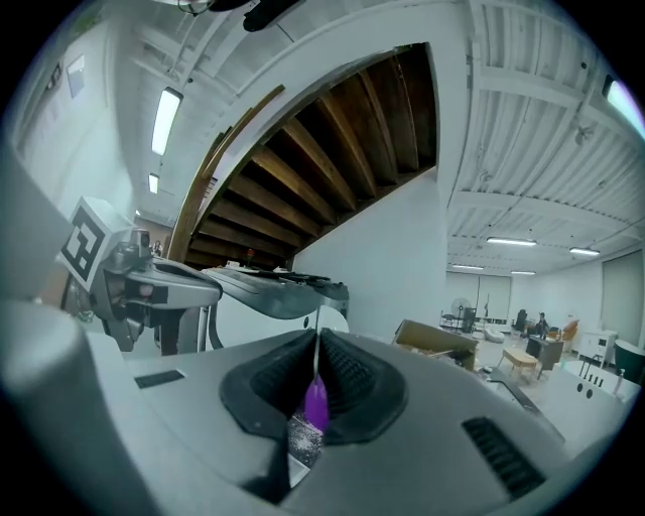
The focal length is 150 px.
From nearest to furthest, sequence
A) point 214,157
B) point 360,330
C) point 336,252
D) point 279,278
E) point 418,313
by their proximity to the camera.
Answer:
point 279,278 < point 214,157 < point 418,313 < point 360,330 < point 336,252

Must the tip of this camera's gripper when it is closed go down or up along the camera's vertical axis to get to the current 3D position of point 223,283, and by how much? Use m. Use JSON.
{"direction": "down", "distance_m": 0.062}

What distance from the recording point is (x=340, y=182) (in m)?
1.288

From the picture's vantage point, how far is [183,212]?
39.23 inches

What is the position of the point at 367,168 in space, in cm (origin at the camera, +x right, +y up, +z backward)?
(40.2, 78.1, -124.2)

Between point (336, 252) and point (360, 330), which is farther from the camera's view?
point (336, 252)

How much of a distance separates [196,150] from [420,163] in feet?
9.487

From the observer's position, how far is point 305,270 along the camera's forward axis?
6.201 ft

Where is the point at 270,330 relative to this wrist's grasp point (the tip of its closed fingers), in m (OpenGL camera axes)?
(-0.178, -0.213, -0.386)

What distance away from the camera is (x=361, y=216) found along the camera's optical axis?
164.6 cm

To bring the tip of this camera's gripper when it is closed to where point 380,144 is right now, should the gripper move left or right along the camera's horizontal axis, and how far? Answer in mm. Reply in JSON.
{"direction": "right", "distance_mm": 467}

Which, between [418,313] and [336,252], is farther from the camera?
[336,252]

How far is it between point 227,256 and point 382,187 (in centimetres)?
187.9

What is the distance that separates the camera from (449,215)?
6.430ft

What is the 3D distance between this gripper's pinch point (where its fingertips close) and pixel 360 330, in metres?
1.613

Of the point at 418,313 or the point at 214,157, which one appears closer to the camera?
the point at 214,157

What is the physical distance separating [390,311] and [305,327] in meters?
1.077

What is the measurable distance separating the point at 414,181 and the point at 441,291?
1178mm

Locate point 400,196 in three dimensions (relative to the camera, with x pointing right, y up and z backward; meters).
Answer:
(0.836, 0.637, -1.476)

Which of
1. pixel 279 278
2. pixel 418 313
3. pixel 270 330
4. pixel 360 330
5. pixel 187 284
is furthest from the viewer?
pixel 360 330

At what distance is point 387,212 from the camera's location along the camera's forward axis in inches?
60.04

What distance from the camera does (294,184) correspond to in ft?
3.787

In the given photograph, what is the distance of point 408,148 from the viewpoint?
1108 millimetres

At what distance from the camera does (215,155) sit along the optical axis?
1.001 m

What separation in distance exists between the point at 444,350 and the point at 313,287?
102.0 cm

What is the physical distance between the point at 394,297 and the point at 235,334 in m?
1.388

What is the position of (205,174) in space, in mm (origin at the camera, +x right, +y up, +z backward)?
(-1066, 728, -1082)
